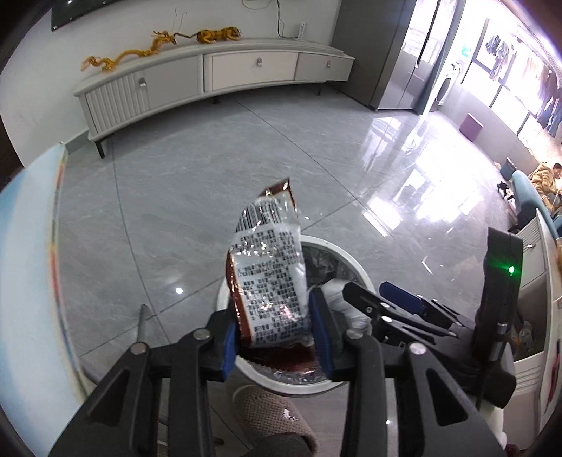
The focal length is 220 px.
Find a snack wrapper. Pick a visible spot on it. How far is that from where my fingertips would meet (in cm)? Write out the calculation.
Where the fingertips would meet: pixel (277, 293), depth ≈ 13.1 cm
Snack wrapper: pixel (266, 273), depth ≈ 10.0 cm
Ahead = object depth − fingertip depth = 10.0 − 13.1 = -3.1 cm
Right of the fingertips ≈ -0.5 cm
Down from the fingertips ≈ -1.8 cm
Straight-line distance = √(ahead² + right² + down²) = √((-3.1)² + (-0.5)² + (-1.8)²) = 3.6 cm
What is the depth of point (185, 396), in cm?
4.5
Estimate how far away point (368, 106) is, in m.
1.388
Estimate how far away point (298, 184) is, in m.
0.797
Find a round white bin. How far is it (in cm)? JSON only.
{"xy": [281, 387], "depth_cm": 23.1}
